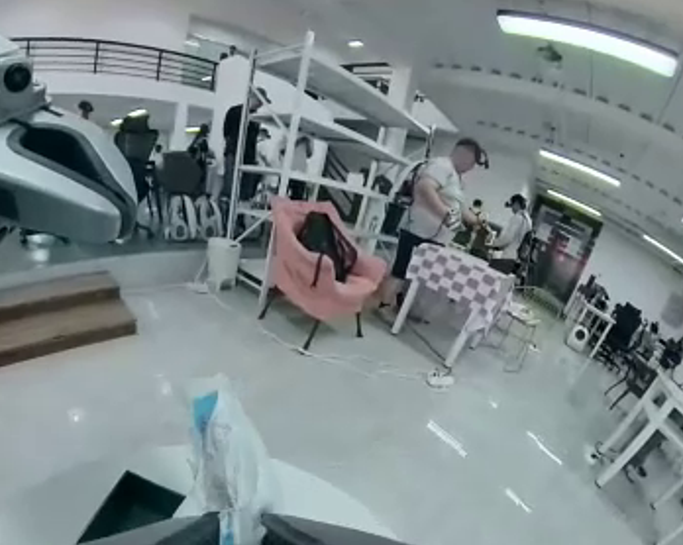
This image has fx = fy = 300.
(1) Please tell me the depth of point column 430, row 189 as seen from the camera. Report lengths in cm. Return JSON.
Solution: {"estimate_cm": 257}
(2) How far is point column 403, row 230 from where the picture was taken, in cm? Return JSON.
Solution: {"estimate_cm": 276}
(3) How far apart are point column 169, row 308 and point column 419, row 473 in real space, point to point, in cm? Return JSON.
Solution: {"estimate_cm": 193}
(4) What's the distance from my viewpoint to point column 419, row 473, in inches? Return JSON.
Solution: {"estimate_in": 48}
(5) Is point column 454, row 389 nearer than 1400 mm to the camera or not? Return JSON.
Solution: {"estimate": false}
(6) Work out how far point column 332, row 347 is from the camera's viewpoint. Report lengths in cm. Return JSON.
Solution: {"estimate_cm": 209}
